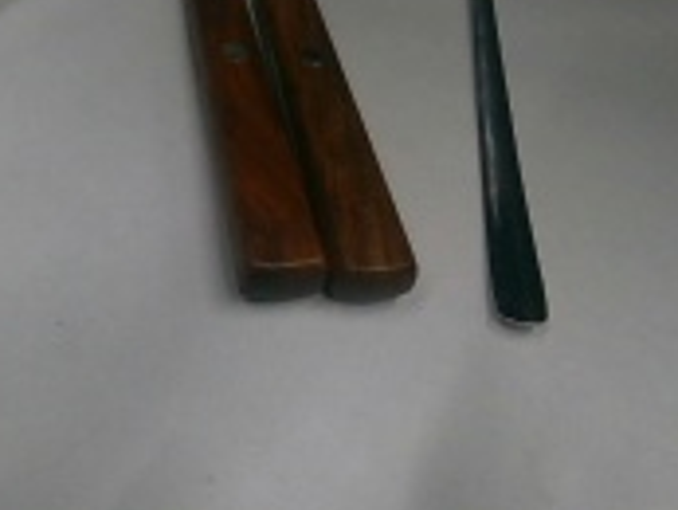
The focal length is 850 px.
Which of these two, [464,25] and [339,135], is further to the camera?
[464,25]

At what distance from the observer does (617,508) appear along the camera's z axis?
149 mm

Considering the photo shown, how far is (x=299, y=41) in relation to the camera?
19.5cm

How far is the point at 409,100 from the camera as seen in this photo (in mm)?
206

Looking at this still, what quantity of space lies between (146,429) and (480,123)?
0.110 metres

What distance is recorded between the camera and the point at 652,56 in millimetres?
236

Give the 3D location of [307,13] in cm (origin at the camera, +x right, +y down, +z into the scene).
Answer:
(-0.8, -5.6, 20.2)

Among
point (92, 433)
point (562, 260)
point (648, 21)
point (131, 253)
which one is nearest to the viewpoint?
point (92, 433)

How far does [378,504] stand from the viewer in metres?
0.140

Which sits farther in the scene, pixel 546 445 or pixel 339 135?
pixel 339 135

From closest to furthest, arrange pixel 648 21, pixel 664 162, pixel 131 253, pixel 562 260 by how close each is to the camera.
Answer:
pixel 131 253 < pixel 562 260 < pixel 664 162 < pixel 648 21

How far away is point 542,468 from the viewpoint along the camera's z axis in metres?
0.151

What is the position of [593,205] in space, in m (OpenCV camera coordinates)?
(0.055, -0.011, 0.196)

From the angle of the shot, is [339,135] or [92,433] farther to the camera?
[339,135]

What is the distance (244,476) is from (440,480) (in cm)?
3.3

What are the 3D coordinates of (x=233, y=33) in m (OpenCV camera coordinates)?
(-0.024, -0.050, 0.192)

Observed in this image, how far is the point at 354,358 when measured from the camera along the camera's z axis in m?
0.157

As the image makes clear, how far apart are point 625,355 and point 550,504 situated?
0.124ft

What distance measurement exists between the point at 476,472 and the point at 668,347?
52mm

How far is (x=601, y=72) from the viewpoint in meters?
0.228

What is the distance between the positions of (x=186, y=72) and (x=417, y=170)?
0.058 metres

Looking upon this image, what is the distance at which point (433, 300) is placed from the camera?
16.9cm

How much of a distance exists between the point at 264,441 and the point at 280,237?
0.037 m
